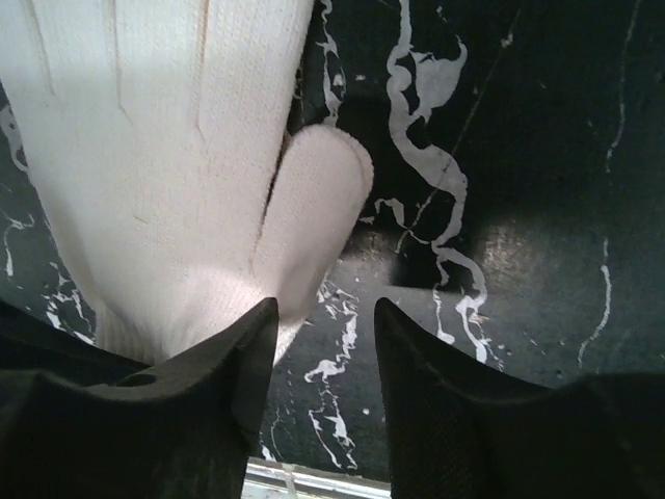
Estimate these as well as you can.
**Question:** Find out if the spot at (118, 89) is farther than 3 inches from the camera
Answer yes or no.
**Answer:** yes

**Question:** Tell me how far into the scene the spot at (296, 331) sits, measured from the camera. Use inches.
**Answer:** ~6.9 inches

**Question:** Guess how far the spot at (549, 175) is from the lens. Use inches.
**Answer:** ~5.0 inches

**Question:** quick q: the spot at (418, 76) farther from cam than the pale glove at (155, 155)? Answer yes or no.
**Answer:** no

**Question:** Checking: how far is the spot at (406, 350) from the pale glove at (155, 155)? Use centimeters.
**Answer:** ~11.2 centimeters

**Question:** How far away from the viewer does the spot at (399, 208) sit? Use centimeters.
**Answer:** ~14.5 centimeters

